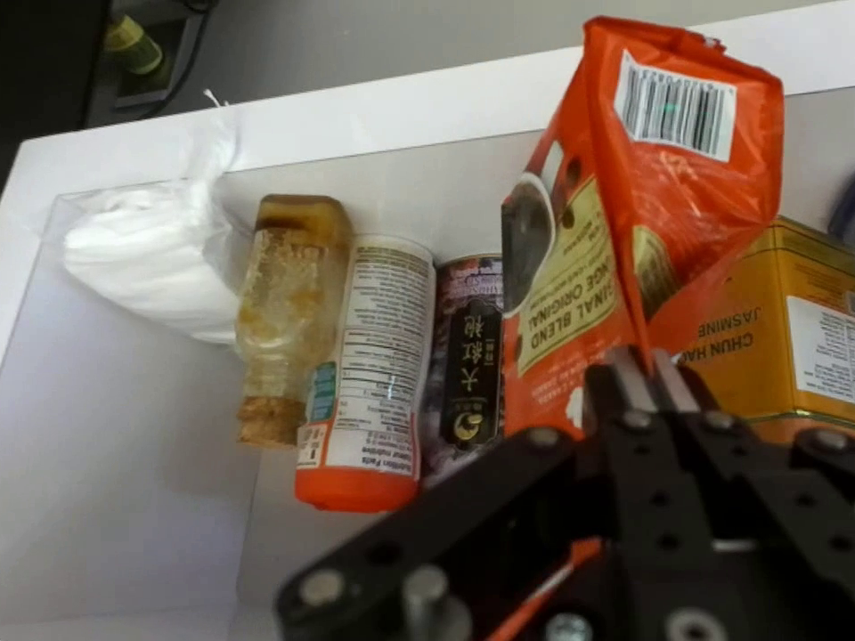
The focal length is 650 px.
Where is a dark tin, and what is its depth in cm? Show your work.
Pixel: (465, 375)
Edge pixels: (462, 257), (462, 455)
Apparent size = 455 - 257 = 198 px
True size ≈ 11.0 cm
Depth = focal length * true size / apparent size = 650 * 11.0 / 198 = 36.1 cm
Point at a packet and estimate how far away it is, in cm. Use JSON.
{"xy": [562, 312], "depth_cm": 18.7}
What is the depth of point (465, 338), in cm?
35.1
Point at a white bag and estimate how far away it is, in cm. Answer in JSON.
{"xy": [162, 248], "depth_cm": 30.5}
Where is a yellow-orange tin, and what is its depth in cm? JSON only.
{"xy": [820, 347], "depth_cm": 30.6}
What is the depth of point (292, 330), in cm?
29.8
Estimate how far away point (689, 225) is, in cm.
17.2
